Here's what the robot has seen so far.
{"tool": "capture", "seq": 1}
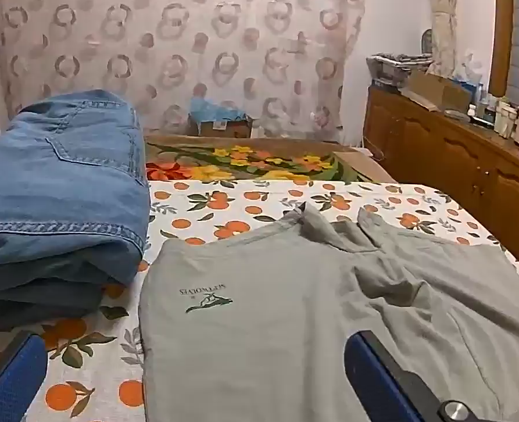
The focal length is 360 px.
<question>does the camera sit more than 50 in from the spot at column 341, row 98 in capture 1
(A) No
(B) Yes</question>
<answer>(B) Yes</answer>
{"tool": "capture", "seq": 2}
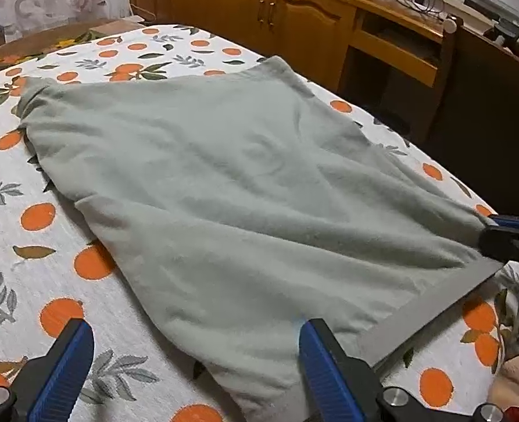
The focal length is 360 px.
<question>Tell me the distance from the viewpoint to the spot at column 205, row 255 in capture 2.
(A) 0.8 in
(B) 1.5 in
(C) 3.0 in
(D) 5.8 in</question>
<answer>(D) 5.8 in</answer>
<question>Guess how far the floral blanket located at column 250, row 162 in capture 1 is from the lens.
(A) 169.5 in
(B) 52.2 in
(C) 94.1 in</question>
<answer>(B) 52.2 in</answer>
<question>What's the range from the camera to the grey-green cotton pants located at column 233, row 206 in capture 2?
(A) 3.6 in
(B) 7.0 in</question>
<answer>(B) 7.0 in</answer>
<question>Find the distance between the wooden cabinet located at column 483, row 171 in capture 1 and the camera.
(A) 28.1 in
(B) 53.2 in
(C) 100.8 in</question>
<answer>(B) 53.2 in</answer>
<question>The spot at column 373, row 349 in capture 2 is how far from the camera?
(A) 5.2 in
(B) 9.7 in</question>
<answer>(A) 5.2 in</answer>
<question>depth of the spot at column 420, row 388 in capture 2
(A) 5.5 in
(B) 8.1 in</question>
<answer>(A) 5.5 in</answer>
